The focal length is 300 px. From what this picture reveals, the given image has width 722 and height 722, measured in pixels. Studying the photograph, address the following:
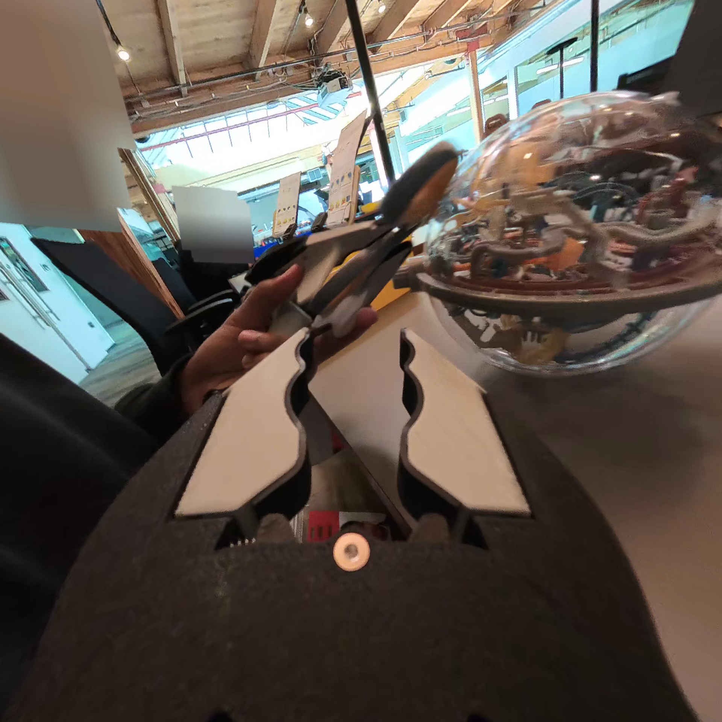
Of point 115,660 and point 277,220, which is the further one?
point 277,220

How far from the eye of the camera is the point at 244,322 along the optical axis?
240 mm

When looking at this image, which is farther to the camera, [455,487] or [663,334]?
[663,334]

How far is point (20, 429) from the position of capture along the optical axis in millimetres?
162

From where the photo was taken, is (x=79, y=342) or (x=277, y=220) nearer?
(x=277, y=220)

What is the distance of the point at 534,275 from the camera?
161 millimetres

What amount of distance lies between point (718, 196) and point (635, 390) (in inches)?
5.36

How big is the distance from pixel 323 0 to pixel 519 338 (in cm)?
648.3

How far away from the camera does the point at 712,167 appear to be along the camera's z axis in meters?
0.147

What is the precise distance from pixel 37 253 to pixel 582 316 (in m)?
6.708

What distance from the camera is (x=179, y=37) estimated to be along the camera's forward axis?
155.71 inches

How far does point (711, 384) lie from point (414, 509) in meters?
0.272

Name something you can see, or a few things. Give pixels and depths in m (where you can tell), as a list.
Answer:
- sphere (578, 242): 0.156 m
- yellow bin (390, 293)
- black chair (203, 308)
- grey table (586, 449): 0.201 m

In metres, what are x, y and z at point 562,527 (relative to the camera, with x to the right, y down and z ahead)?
(0.040, 0.033, 0.060)

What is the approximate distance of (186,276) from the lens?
7.201 feet

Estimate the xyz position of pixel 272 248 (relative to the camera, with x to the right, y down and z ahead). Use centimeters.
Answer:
(-6.8, -8.7, 23.5)

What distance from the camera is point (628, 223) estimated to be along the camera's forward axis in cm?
14.9

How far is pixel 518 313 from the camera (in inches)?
6.54
